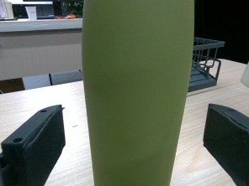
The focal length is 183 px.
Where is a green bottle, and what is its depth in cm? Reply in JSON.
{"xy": [137, 96], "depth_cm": 9.8}
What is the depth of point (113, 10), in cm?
8.5
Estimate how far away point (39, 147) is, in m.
0.073
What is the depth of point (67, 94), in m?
0.418
